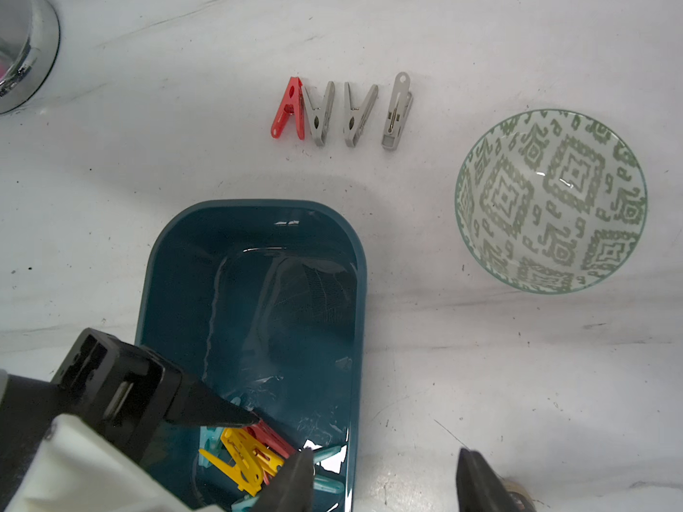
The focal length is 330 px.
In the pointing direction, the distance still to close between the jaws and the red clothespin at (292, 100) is 11.1 inches.
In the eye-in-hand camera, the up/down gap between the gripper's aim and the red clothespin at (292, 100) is 3.8 inches up.
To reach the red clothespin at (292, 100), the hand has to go left.
